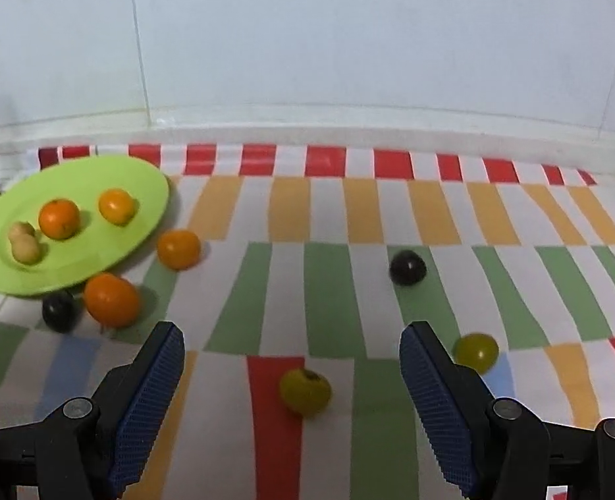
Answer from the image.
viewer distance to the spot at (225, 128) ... 0.421 m
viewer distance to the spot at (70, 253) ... 0.312 m
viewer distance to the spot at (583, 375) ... 0.230 m
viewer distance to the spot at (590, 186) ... 0.416 m
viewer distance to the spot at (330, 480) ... 0.190 m
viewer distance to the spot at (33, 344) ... 0.241 m
